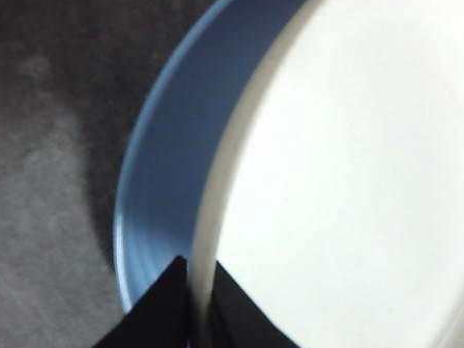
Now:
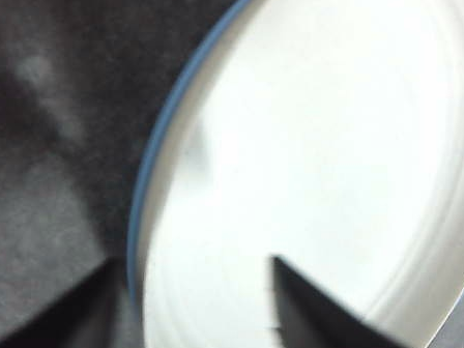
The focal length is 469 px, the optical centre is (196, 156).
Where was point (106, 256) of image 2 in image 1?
[96, 240]
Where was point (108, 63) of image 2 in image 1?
[101, 62]
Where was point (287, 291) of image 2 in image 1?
on the gripper
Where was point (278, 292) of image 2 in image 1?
on the gripper
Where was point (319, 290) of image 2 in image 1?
on the gripper
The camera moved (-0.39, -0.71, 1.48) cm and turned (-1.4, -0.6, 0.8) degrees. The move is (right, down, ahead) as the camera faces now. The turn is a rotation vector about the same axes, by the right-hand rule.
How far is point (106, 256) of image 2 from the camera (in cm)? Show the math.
Same point in image 1: (96, 240)
Lens distortion: small
Without the rotation = (96, 240) rotated by (1.4, 0.6, -0.8) degrees = (103, 229)
Shift in y = 229 - 256 = -27 px
Pixels from centre = 229 - 156 = 73 px
Depth = (focal length * move down - pixels from centre * move ahead) / shift = (469 * (-0.71) - 73 * 1.48) / (-27) = (-332.99 - 108.04) / (-27) = -441.03 / (-27) = 16.3 cm
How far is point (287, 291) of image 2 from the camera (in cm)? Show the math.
Same point in image 1: it moves with the camera, so can't triangulate
Depth ~ 10.2 cm
